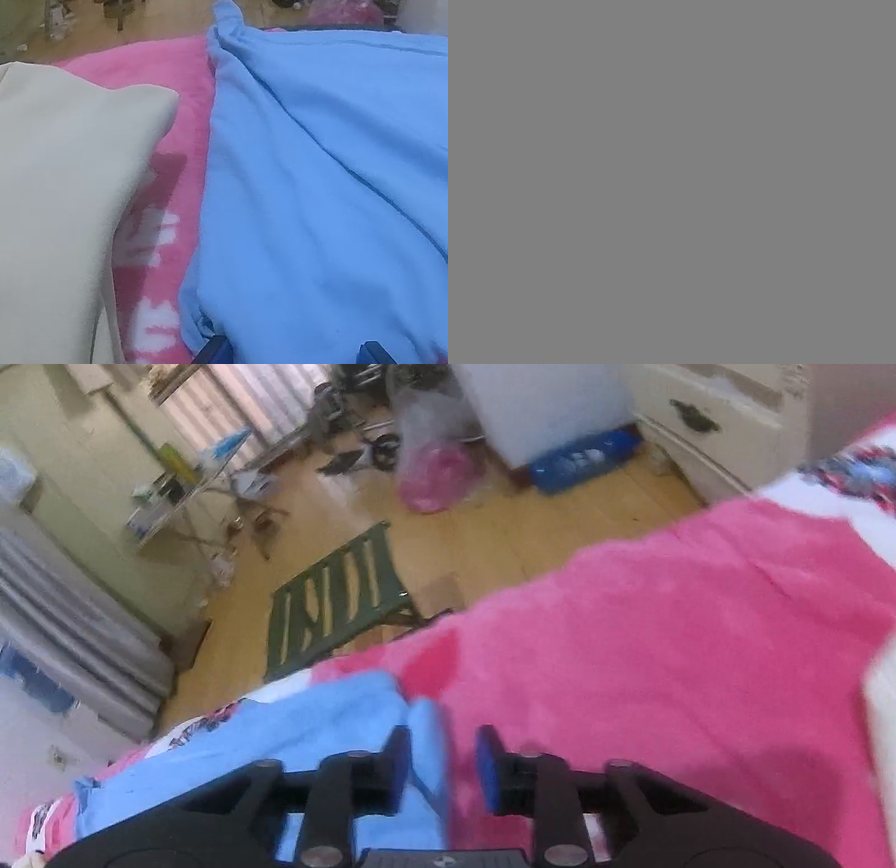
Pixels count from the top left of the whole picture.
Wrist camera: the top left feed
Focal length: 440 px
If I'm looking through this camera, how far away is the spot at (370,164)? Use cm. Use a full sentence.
The spot at (370,164) appears at a camera distance of 21.8 cm.

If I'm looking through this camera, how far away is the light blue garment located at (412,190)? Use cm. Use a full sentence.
The light blue garment located at (412,190) appears at a camera distance of 20.3 cm.

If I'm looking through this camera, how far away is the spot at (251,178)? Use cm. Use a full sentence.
The spot at (251,178) appears at a camera distance of 21.3 cm.

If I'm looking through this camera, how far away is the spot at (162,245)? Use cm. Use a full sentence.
The spot at (162,245) appears at a camera distance of 20.2 cm.

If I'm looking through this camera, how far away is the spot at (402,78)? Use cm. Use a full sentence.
The spot at (402,78) appears at a camera distance of 29.9 cm.

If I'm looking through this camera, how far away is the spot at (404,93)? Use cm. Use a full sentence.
The spot at (404,93) appears at a camera distance of 28.1 cm.

